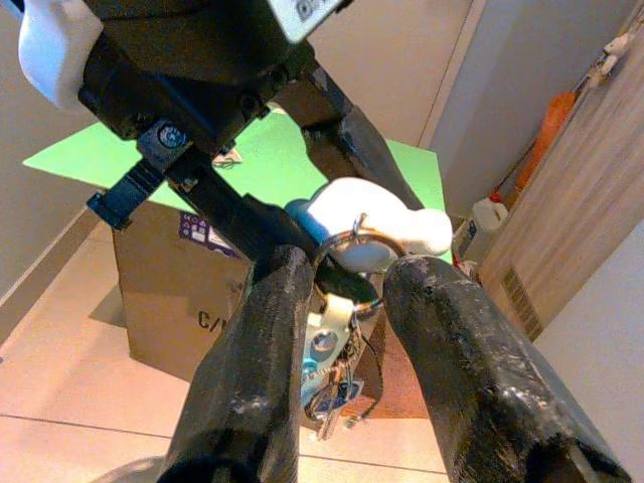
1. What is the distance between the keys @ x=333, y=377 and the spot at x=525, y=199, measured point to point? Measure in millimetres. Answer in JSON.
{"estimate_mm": 1148}
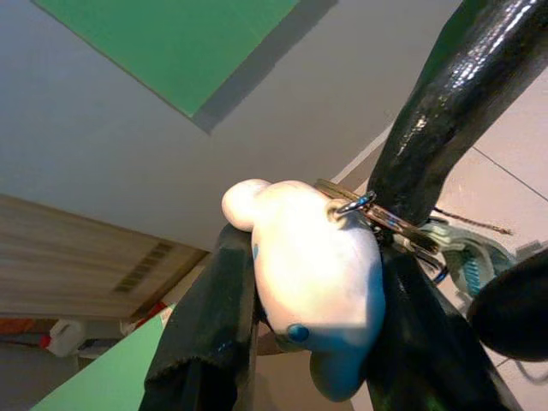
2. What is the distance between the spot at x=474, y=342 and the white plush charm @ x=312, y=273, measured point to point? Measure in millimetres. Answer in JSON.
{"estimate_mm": 32}
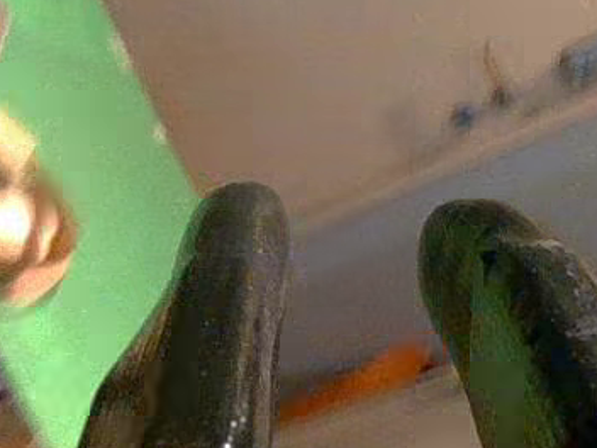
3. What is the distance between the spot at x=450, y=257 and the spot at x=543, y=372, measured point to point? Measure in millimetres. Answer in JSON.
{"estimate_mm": 28}
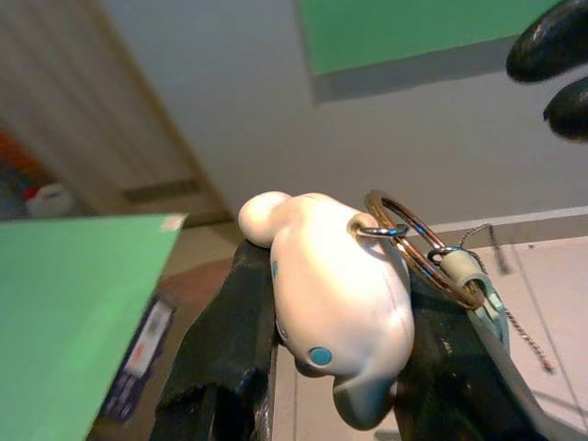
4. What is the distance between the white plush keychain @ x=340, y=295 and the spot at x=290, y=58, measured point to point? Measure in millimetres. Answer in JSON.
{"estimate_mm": 617}
